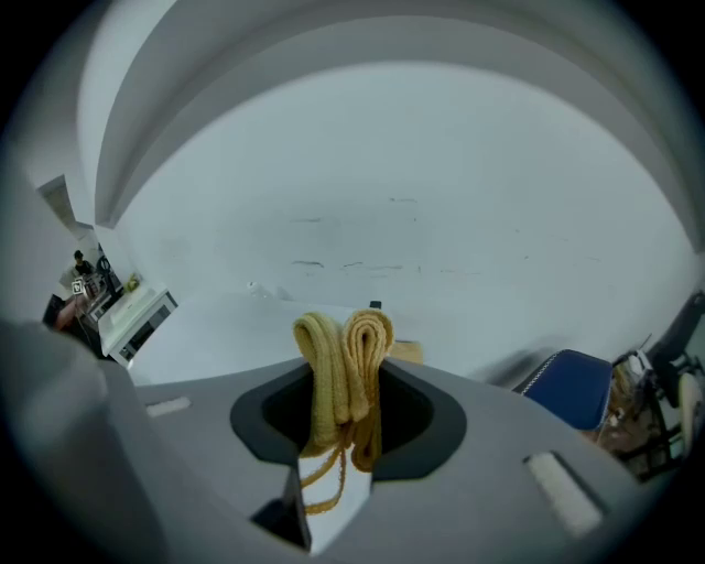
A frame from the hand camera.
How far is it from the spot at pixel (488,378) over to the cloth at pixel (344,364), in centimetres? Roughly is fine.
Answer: Approx. 77 cm
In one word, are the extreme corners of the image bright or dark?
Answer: Dark
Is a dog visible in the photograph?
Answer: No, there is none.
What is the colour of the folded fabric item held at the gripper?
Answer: The folded fabric item is yellow.
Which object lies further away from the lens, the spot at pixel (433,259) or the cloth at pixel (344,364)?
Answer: The spot at pixel (433,259)
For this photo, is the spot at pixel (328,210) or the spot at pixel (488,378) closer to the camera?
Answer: The spot at pixel (328,210)
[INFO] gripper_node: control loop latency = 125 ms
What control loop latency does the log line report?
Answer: 125 ms
